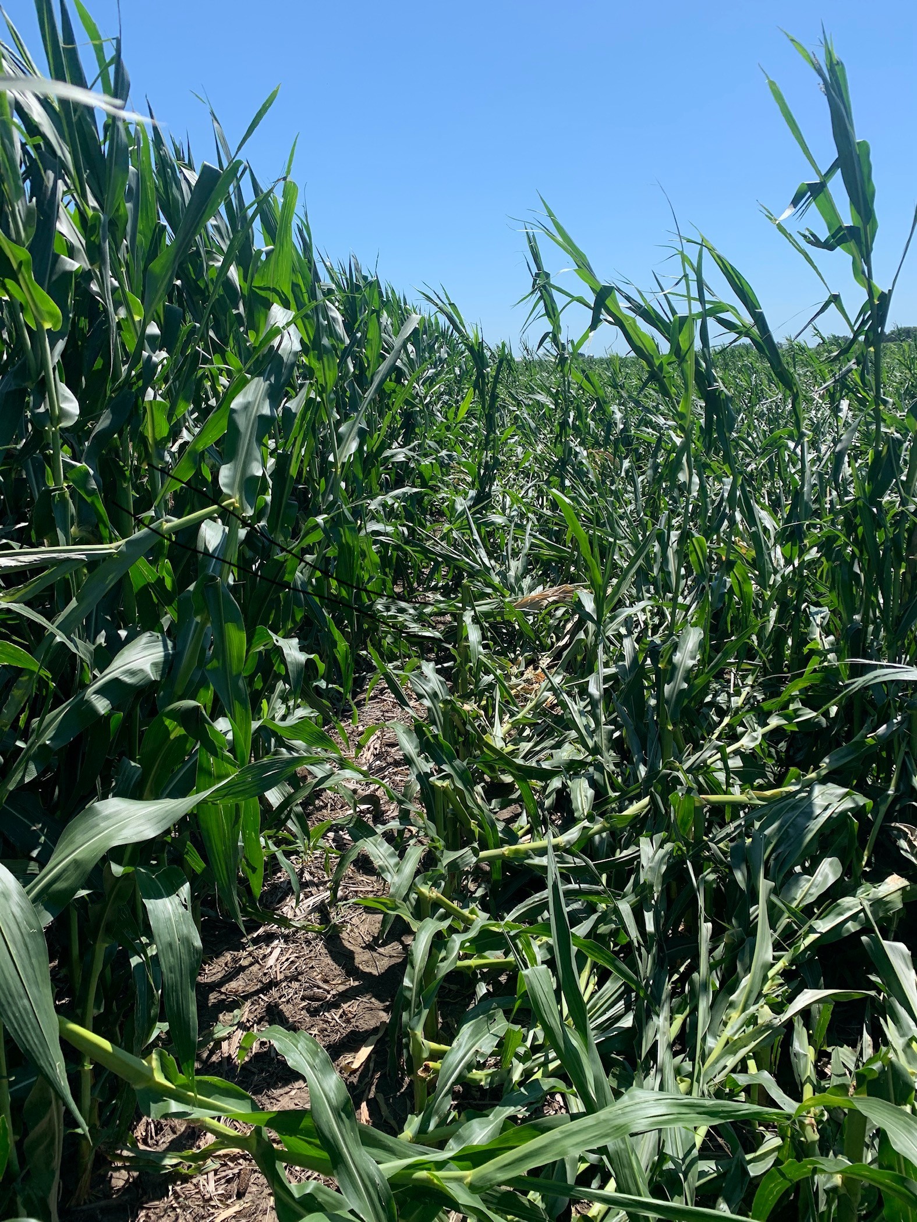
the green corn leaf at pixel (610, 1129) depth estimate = 1.31 meters
